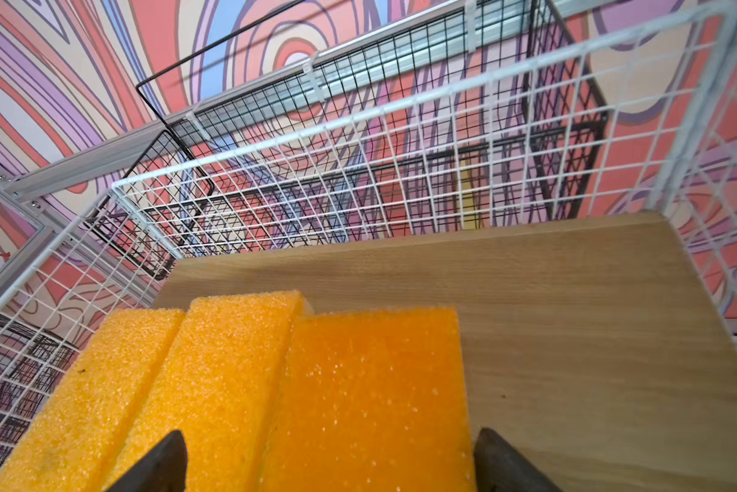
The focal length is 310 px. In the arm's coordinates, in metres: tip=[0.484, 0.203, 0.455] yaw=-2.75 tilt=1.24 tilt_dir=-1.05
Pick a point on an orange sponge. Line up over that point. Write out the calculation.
Orange sponge: pixel (365, 474)
Spot straight below the gripper: (339, 454)
Offset right in the picture ~ 0.009 m
Offset up in the picture ~ -0.007 m
Picture right, in the arm's axes = (cos(yaw), sin(yaw)) = (cos(-2.75), sin(-2.75)) = (-0.924, -0.382)
Picture up, in the arm's axes = (-sin(yaw), cos(yaw)) = (0.382, -0.924)
Move = offset right * picture right + offset up * picture up = 0.009 * (-0.924, -0.382) + (-0.007) * (0.382, -0.924) = (-0.011, 0.003) m
Target = tip + move = (0.484, 0.203) + (-0.011, 0.003) = (0.473, 0.206) m
Length of the move = sqrt((-0.011)**2 + 0.003**2) = 0.011 m
Lined up before the move (within 0.02 m)? 0.011 < 0.02, so yes
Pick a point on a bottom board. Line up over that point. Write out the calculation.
Bottom board: pixel (608, 378)
Spot straight below the gripper: (339, 454)
Offset right in the picture ~ 0.088 m
Offset up in the picture ~ 0.018 m
Picture right, in the arm's axes = (cos(yaw), sin(yaw)) = (cos(-2.75), sin(-2.75)) = (-0.924, -0.382)
Picture up, in the arm's axes = (-sin(yaw), cos(yaw)) = (0.382, -0.924)
Move = offset right * picture right + offset up * picture up = 0.088 * (-0.924, -0.382) + 0.018 * (0.382, -0.924) = (-0.074, -0.050) m
Target = tip + move = (0.484, 0.203) + (-0.074, -0.050) = (0.410, 0.153) m
Length of the move = sqrt((-0.074)**2 + (-0.050)**2) = 0.089 m
Lined up before the move (within 0.02 m)? 0.089 >= 0.02, so no
